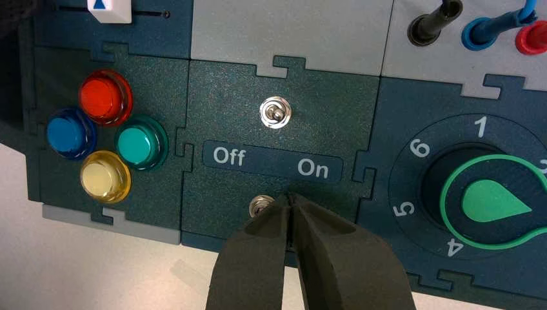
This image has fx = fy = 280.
How far is the like switch @ (275,113) from where the picture was taken?
[A] 9.6cm
[B] 14.4cm
[C] 21.6cm
[D] 32.5cm

[B]

How far is the green knob @ (493,201) from where the picture was taken?
[A] 18.9cm
[B] 11.4cm

[B]

How far is the point at (71,254) from where the picture was taken?
[A] 80.2cm
[B] 29.1cm
[C] 40.8cm
[D] 57.2cm

[B]

How far is the point at (515,120) from where the picture was taken?
[A] 12.7cm
[B] 50.1cm
[C] 25.2cm

[A]

